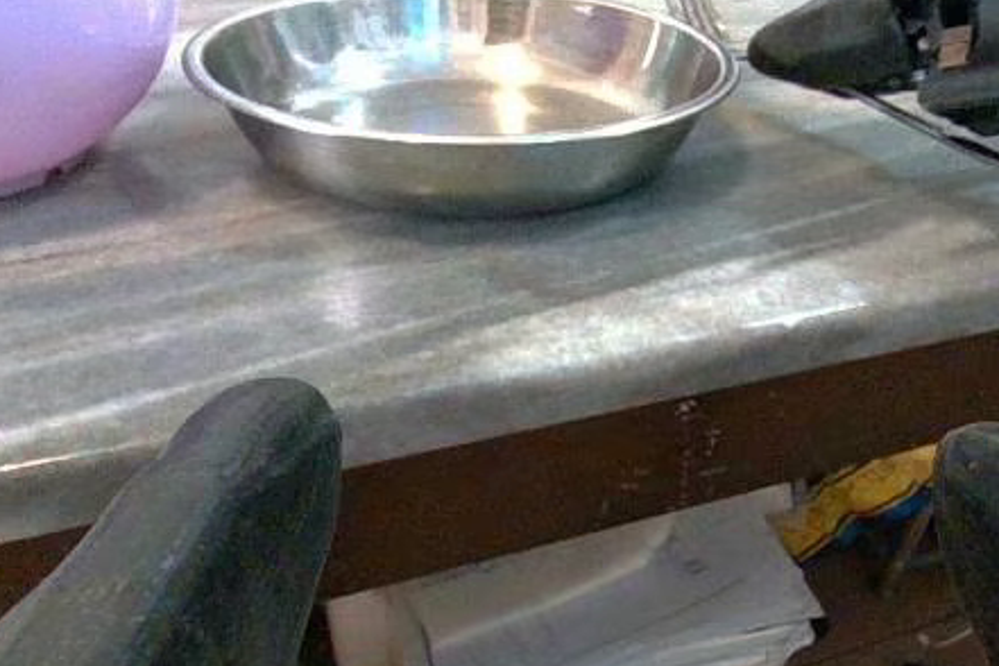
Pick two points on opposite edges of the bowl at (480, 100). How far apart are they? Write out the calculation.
Actual size ≈ 12.8 cm
Edge pixels: (218, 100), (719, 100)
Size in pixels = 719 - 218 = 501 px
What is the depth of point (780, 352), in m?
0.21
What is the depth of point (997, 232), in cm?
24.8
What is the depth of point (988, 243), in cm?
24.3
